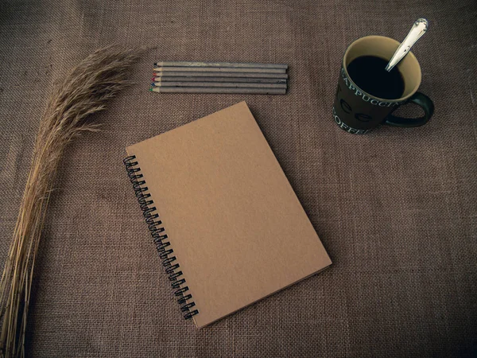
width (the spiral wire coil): 1.6 centimetres
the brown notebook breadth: 17.0 centimetres
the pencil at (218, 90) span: 17.2 centimetres
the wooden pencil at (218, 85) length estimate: 17.1 centimetres
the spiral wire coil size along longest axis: 19.8 centimetres
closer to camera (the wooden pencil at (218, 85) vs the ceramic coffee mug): The ceramic coffee mug
